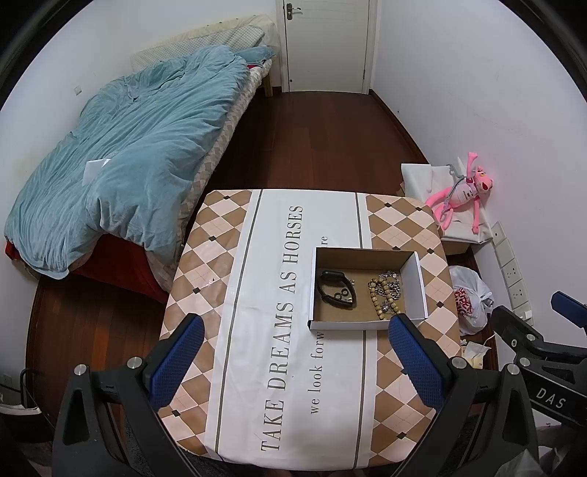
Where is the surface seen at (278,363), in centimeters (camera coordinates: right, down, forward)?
(-2.6, 18.3, 32.8)

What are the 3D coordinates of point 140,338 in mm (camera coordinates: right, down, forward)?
(-684, 395, 776)

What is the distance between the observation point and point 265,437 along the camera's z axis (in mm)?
261

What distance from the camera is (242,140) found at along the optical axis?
145.3 centimetres

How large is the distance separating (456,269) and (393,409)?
727 mm

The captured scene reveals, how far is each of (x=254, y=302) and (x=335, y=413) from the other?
0.235 metres

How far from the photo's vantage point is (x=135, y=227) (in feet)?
1.272

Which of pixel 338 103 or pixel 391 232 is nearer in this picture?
pixel 391 232

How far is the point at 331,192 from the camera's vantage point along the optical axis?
1.696ft

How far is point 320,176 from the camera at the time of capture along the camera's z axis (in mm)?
1218

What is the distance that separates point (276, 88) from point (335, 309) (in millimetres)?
2407

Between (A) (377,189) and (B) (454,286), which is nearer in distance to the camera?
(B) (454,286)

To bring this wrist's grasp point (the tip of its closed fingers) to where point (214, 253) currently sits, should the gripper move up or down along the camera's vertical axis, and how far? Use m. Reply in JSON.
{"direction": "up", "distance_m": 0.027}

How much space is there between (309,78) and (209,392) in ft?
8.342

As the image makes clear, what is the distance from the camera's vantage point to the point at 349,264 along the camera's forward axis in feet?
1.296

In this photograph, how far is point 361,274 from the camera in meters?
0.403

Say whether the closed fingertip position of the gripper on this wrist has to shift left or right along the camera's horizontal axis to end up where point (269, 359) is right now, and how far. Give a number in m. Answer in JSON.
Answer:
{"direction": "left", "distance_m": 0.040}

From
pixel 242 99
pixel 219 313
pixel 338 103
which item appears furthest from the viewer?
pixel 338 103

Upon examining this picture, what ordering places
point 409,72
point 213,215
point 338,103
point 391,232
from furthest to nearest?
point 338,103 > point 409,72 > point 213,215 > point 391,232

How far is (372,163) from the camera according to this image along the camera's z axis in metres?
1.281

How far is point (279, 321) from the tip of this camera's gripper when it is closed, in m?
0.253

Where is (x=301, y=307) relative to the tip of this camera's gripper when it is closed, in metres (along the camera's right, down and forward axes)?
(0.012, 0.065, 0.248)

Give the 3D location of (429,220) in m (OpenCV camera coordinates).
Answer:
(0.322, -0.069, 0.465)

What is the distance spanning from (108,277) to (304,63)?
2.352 m

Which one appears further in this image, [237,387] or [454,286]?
[454,286]

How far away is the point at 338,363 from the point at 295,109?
1988mm

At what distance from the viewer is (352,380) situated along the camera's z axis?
1.009ft
